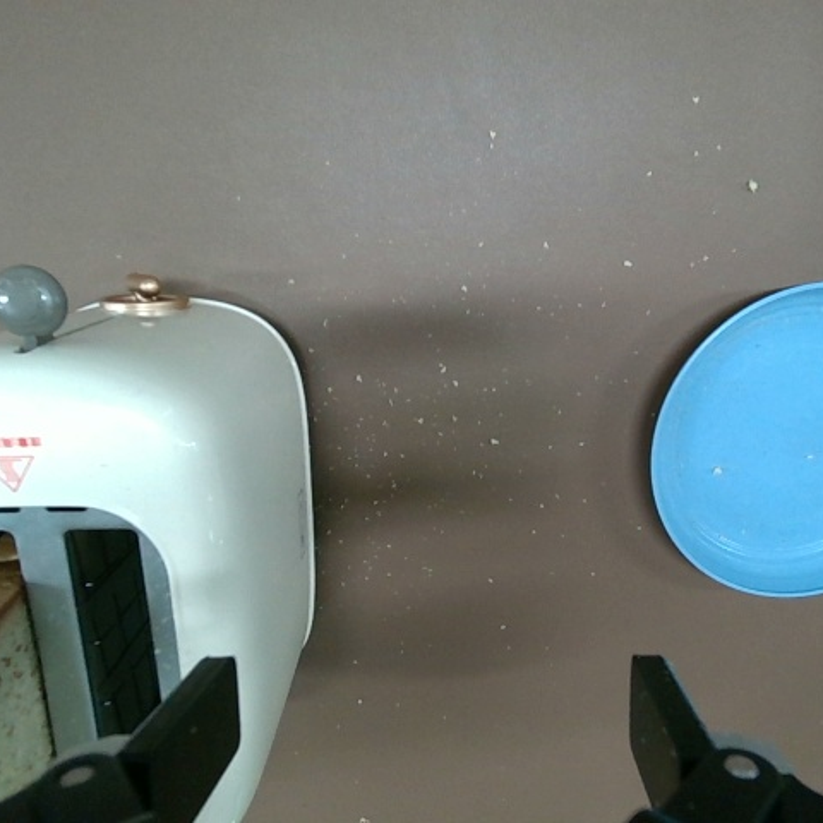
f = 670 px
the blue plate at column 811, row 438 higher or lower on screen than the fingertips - higher
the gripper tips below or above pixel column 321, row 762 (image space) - above
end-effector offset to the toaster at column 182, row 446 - 90 millimetres to the left / 47 millimetres up / 63 millimetres forward
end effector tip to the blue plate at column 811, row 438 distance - 330 millimetres
